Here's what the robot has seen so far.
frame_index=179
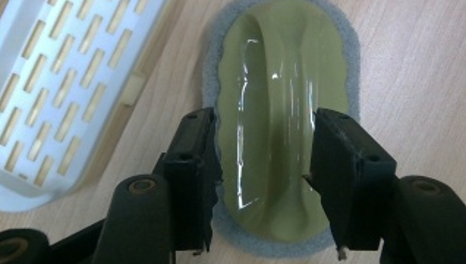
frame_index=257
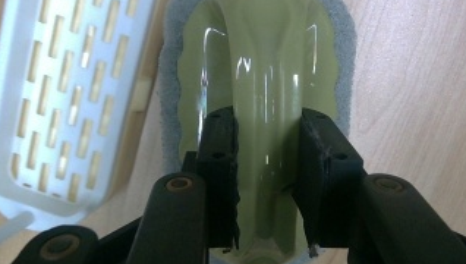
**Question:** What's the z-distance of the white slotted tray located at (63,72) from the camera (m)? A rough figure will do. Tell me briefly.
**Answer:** About 0.17 m from the camera.

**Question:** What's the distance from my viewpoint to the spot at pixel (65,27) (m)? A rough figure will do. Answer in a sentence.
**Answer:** It's 0.16 m away.

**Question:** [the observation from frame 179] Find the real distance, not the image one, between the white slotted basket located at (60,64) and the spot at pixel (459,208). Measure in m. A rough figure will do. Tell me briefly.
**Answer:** Estimated: 0.18 m.

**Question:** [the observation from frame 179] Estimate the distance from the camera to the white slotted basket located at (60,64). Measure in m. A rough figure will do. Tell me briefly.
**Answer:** Around 0.17 m.

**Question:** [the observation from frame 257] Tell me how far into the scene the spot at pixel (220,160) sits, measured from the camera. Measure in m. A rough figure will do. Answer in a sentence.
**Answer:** It's 0.08 m away.

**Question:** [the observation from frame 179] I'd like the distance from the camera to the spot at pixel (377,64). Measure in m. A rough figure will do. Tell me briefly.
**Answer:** About 0.18 m from the camera.

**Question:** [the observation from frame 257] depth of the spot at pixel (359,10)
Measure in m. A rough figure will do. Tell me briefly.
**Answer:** 0.16 m, roughly.

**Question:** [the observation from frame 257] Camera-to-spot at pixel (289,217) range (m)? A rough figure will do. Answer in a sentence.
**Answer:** It's 0.10 m away.

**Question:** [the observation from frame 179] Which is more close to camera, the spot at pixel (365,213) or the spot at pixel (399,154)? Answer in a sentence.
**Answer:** The spot at pixel (365,213) is closer to the camera.

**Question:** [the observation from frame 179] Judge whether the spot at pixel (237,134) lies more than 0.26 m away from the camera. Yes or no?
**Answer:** no

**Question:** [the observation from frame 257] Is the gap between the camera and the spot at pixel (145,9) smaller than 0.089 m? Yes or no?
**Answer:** no

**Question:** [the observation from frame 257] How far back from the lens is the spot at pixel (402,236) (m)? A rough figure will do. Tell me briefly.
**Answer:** Around 0.06 m.

